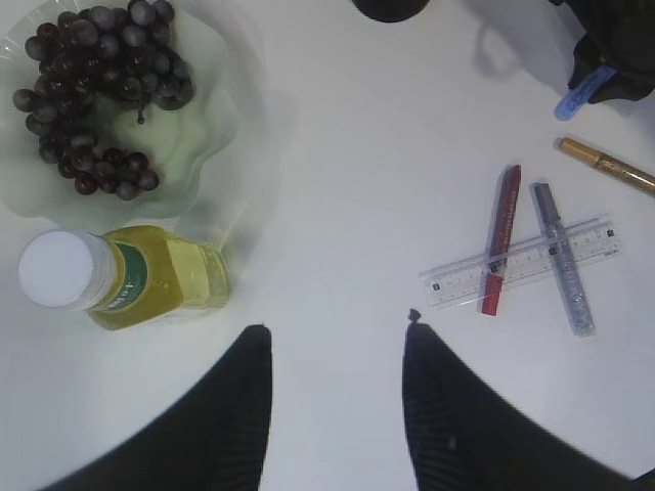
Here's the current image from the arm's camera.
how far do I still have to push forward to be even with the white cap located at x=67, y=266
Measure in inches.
4.7
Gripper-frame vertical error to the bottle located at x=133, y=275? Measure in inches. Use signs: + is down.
2.1
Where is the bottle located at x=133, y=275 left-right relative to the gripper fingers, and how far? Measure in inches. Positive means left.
4.4
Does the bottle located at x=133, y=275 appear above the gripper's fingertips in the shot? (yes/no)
Yes.
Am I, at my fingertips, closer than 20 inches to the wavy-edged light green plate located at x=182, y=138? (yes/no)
Yes.
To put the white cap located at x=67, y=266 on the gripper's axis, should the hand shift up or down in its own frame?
down
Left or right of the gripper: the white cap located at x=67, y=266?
left
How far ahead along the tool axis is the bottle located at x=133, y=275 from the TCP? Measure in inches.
6.1
